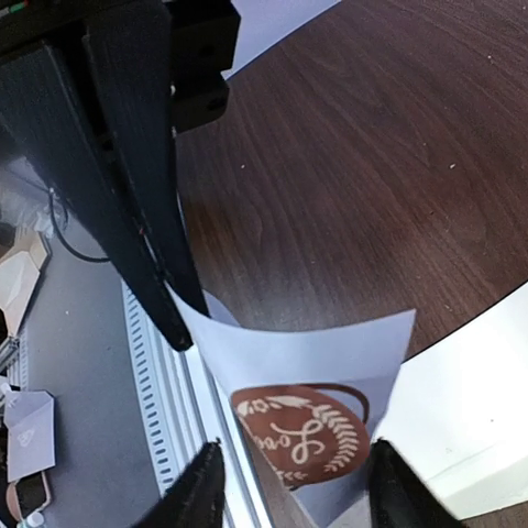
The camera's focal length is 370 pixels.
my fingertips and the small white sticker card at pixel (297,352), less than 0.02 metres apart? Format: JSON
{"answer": false}
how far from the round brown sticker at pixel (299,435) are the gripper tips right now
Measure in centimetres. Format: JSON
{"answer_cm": 4.0}
